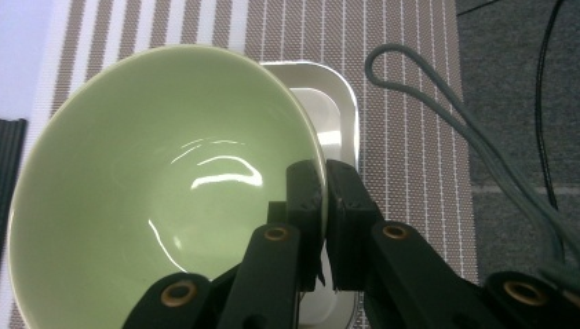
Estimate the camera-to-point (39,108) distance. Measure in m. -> 0.207 metres
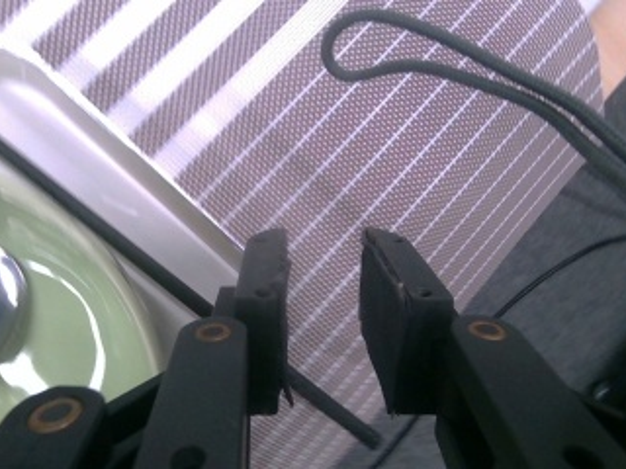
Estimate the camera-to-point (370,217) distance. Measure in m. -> 0.173 metres
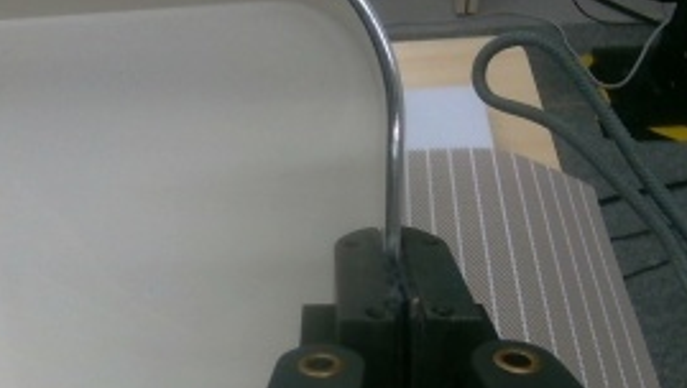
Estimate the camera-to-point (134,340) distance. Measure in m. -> 0.174 metres
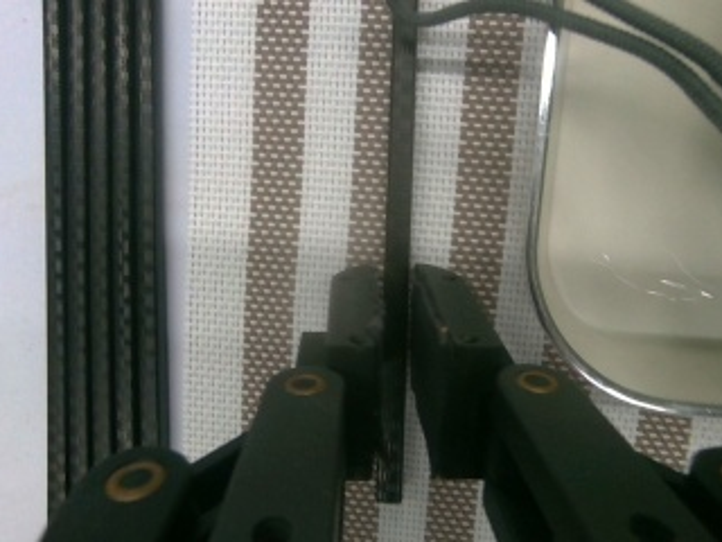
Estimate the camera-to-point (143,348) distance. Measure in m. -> 0.113 metres
